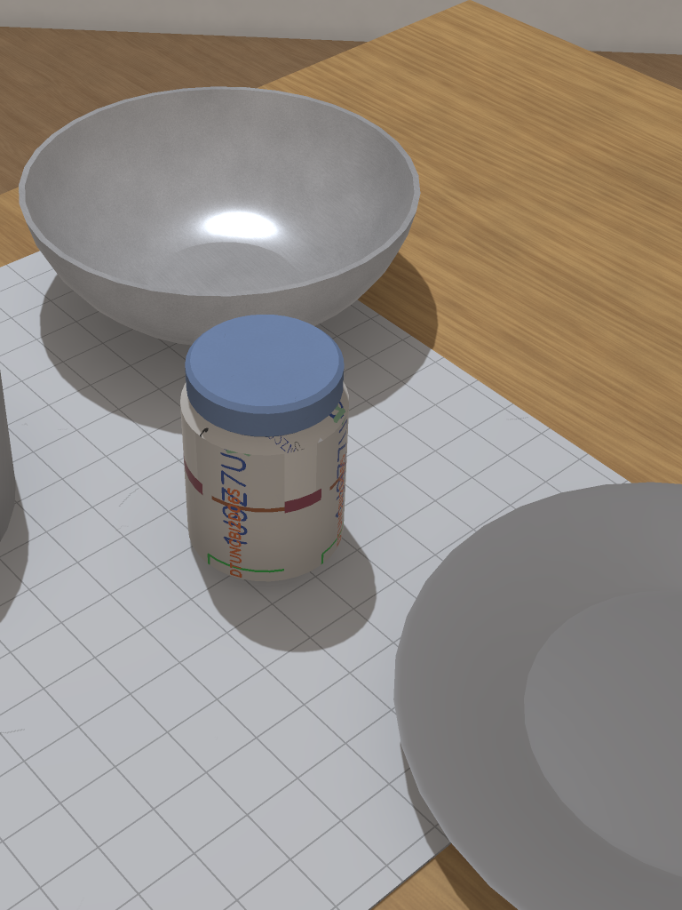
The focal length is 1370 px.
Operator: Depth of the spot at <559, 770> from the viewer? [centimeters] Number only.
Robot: 49.6
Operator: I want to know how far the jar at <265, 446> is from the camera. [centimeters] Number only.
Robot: 51.1
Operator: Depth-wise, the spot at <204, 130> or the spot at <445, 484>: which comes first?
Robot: spot at <445, 484>
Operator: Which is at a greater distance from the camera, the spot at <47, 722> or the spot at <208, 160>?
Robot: spot at <208, 160>
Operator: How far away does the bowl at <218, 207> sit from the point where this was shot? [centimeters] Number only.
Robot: 75.5
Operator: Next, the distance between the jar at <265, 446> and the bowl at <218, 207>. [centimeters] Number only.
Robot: 28.0
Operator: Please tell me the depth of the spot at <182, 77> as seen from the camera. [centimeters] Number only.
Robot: 272.4
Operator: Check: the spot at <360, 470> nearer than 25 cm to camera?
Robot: no
